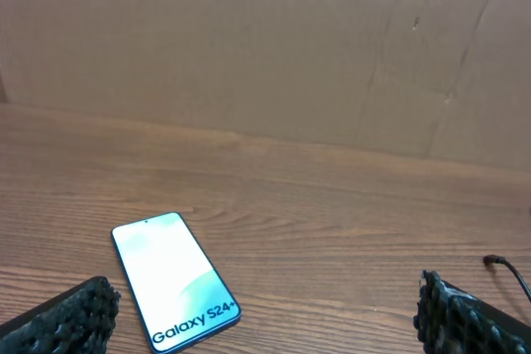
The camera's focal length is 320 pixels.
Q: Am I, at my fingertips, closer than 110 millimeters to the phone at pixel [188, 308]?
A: No.
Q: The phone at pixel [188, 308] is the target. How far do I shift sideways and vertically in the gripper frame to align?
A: 67 millimeters left, 142 millimeters down.
